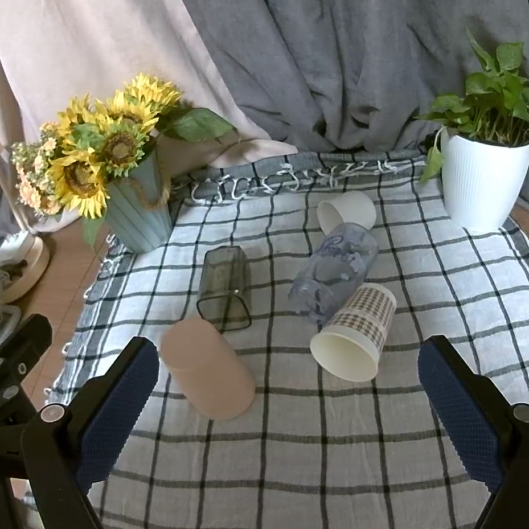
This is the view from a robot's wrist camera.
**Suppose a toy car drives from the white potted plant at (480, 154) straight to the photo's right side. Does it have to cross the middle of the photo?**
no

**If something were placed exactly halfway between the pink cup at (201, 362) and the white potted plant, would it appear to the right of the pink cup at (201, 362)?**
yes

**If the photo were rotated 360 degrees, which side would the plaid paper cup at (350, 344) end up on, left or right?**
right

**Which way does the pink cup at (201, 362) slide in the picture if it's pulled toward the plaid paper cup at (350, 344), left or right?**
right

